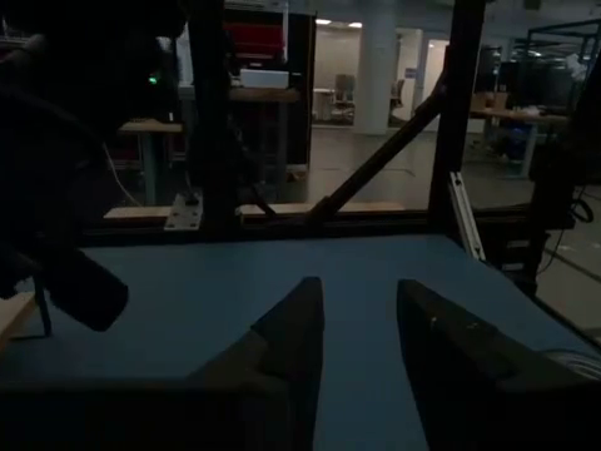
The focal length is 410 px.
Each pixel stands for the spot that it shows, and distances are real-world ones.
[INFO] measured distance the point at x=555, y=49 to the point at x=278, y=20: 119.0 inches
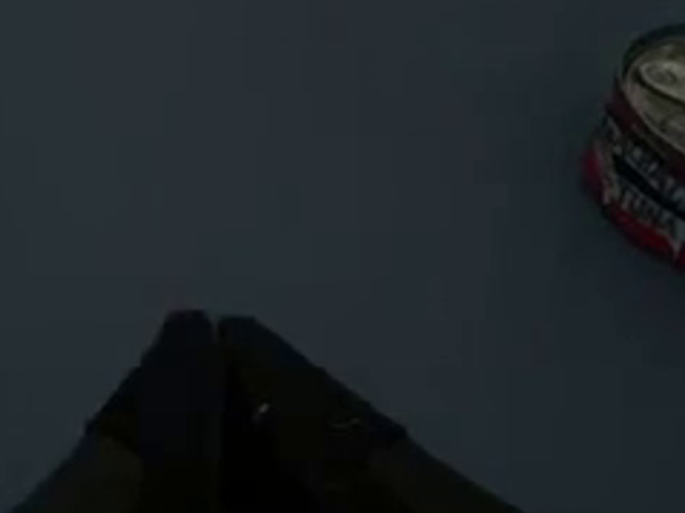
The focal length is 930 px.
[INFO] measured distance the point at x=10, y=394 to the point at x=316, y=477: 6.1 inches
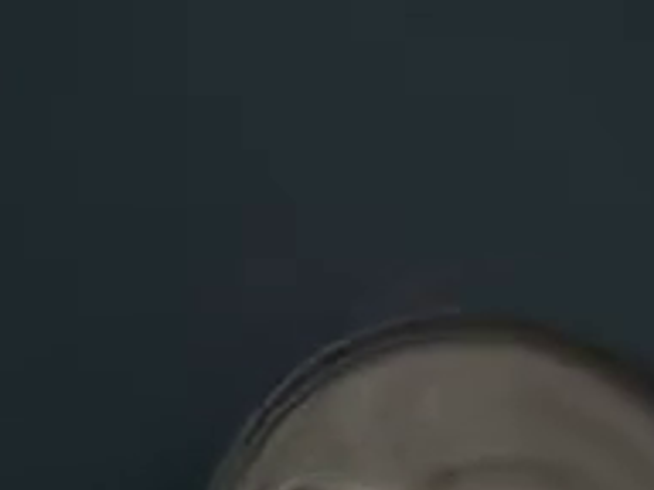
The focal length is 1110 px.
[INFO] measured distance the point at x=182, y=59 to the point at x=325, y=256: 1.8 inches
